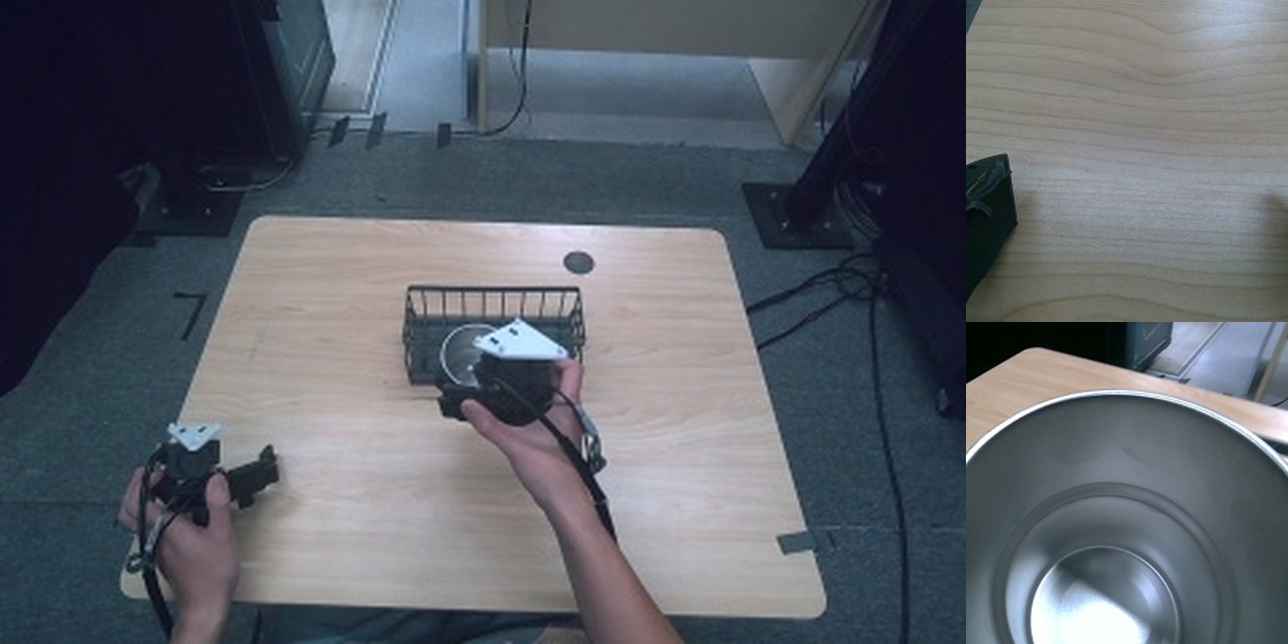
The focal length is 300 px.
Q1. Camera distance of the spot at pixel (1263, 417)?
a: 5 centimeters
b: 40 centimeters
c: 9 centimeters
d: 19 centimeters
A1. b: 40 centimeters

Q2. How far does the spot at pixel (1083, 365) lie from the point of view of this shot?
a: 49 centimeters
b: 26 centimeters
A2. a: 49 centimeters

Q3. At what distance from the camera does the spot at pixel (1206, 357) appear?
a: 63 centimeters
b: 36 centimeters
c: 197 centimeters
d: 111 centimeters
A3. c: 197 centimeters

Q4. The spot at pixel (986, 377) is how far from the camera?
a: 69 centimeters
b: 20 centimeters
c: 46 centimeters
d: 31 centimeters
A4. c: 46 centimeters

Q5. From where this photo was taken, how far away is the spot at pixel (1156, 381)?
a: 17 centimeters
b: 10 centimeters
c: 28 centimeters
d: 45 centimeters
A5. d: 45 centimeters

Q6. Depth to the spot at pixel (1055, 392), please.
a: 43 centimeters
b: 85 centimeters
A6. a: 43 centimeters

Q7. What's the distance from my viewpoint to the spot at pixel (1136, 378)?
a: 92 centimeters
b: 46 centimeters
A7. b: 46 centimeters

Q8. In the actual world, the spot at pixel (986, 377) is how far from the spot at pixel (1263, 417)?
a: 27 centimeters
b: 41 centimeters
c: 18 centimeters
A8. b: 41 centimeters

